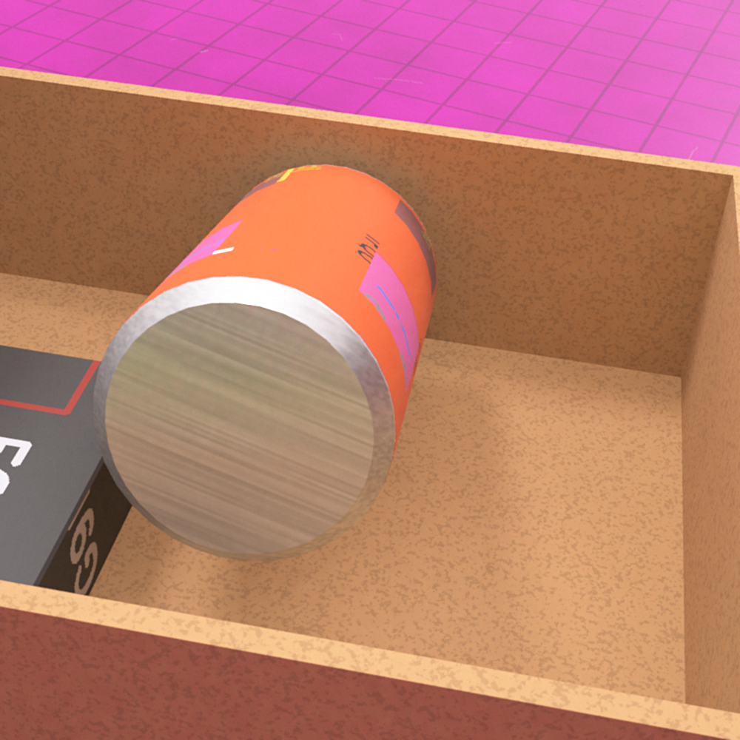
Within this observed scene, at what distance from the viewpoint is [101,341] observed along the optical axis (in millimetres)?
404

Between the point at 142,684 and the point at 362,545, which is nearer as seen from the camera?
the point at 142,684

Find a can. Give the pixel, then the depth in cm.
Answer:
(272, 368), 26.8 cm

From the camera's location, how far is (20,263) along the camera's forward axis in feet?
1.399

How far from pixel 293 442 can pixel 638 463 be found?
0.137 metres

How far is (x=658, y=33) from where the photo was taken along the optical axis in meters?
0.627

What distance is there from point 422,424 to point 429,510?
0.036m

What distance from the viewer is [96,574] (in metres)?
0.324

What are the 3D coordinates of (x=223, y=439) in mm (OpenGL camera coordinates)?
(-31, -15, -275)

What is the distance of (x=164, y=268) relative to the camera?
1.369 feet

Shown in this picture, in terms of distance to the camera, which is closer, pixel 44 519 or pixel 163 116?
pixel 44 519

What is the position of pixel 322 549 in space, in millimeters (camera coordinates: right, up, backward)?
(-12, -47, -339)

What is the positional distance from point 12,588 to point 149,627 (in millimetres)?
26

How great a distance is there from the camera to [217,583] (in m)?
0.327

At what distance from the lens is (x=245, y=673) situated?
22.3 cm

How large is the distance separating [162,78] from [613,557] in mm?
318

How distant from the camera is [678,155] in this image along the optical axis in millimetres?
530

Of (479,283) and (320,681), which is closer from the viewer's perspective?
(320,681)
